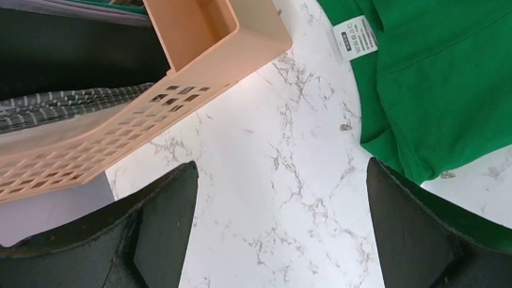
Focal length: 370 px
<question>Answer true or false: in the wrist camera view, the gripper is to the left of the white care label near (356,38).</question>
<answer>True.</answer>
<question>If a perception system reported the white care label near (356,38)'s side relative to the gripper in the camera view with left and right swapped by a bug, which side would it report, right or left?</question>
<answer>Left.</answer>
